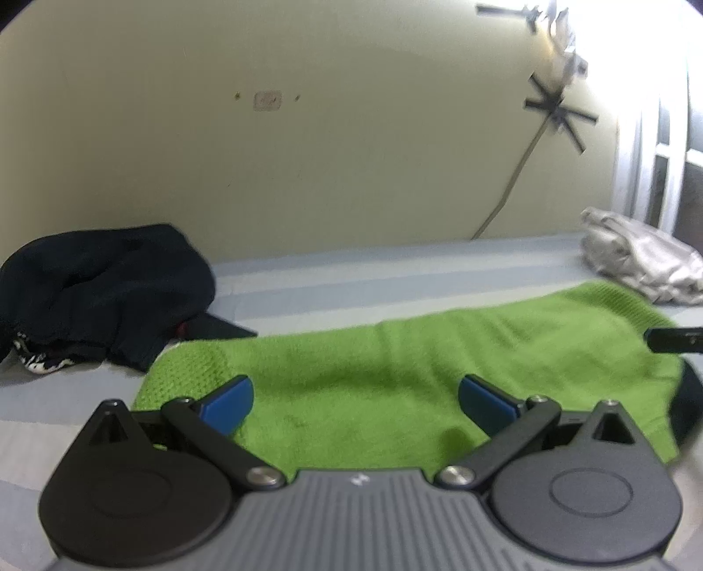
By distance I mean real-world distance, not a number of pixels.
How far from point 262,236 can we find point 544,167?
49.1 centimetres

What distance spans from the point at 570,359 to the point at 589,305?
0.08 metres

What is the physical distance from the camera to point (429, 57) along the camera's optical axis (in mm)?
361

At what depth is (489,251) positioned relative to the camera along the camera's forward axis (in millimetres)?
461

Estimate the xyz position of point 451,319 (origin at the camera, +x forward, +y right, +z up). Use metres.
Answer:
(0.206, 0.058, -0.007)

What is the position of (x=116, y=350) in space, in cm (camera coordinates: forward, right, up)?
(21.6, -19.6, -3.4)

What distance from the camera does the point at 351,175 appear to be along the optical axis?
419mm

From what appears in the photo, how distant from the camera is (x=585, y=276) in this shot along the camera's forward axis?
1.240 feet

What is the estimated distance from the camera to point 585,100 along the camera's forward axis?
0.45 m

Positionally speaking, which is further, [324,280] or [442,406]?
[324,280]

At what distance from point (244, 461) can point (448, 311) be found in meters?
0.17

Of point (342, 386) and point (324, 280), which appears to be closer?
point (342, 386)

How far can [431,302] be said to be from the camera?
0.31 meters

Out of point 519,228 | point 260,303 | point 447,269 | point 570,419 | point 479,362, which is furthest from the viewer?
point 519,228

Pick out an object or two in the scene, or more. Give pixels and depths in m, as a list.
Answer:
- pale wall (352, 154): 0.406 m
- dark garment (101, 281): 0.258 m

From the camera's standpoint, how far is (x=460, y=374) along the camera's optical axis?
168 mm

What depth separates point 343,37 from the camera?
32.4 centimetres

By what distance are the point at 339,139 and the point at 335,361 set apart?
1.091ft
